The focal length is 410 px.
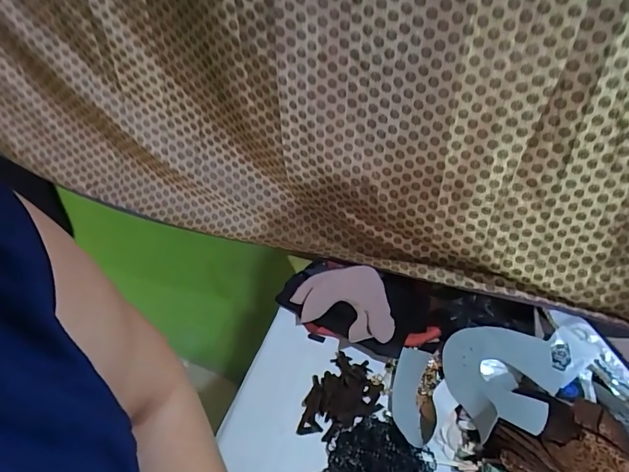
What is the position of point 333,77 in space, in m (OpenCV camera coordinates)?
(0.031, -0.258, 0.676)

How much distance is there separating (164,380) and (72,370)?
14.6 cm

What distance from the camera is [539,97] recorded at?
0.582m

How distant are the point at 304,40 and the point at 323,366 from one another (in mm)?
541

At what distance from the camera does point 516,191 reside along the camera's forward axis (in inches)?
26.60

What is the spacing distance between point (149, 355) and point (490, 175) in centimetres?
56.5

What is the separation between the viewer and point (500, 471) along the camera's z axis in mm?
564

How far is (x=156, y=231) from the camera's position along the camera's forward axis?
1.296 metres

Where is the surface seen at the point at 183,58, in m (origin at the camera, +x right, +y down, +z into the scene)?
(-0.251, -0.340, 0.797)

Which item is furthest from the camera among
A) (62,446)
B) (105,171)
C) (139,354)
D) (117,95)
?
(105,171)

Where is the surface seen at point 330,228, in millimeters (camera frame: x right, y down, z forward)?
(37, -17, 933)

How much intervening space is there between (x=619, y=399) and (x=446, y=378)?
0.259m

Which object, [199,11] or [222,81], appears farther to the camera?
[222,81]

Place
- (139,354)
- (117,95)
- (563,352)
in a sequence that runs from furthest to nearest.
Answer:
(117,95), (563,352), (139,354)

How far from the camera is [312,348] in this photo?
2.404ft

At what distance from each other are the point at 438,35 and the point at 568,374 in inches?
22.41

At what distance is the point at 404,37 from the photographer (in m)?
0.597

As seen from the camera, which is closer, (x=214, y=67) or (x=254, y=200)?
(x=214, y=67)

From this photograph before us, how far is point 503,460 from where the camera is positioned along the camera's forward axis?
558 mm

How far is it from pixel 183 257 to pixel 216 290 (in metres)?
0.145

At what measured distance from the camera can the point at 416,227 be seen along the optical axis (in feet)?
2.523

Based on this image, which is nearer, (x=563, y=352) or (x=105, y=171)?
(x=563, y=352)

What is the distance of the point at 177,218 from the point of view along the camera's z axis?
99.7 cm
